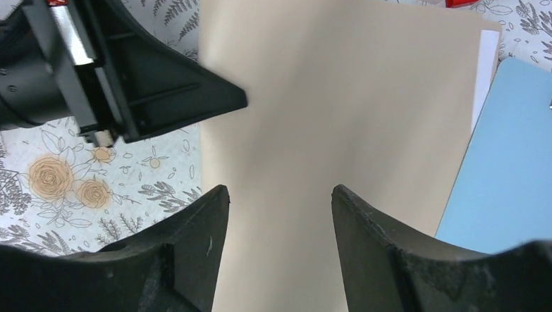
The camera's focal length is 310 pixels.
Q1. The spot at (436, 108) is how far from the camera? Use a full sentence.
A1. The camera sees the spot at (436, 108) at a depth of 27.2 cm.

Q2. what is distance of the spot at (118, 119) to the camera
Use a full sentence.
A2. The spot at (118, 119) appears at a camera distance of 18.5 cm.

Q3. Next, the distance between the spot at (129, 151) and the spot at (212, 104). Use a full sentence.
A3. The spot at (212, 104) lies at a distance from the spot at (129, 151) of about 11.5 cm.

Q4. I want to know how far the spot at (129, 151) is from the camera. Use a full sentence.
A4. Seen from the camera, the spot at (129, 151) lies at a depth of 28.1 cm.

Q5. By what amount is the spot at (248, 213) deeper than the spot at (212, 104)? Use a full sentence.
A5. From the viewpoint, the spot at (248, 213) is farther than the spot at (212, 104) by approximately 6.2 cm.

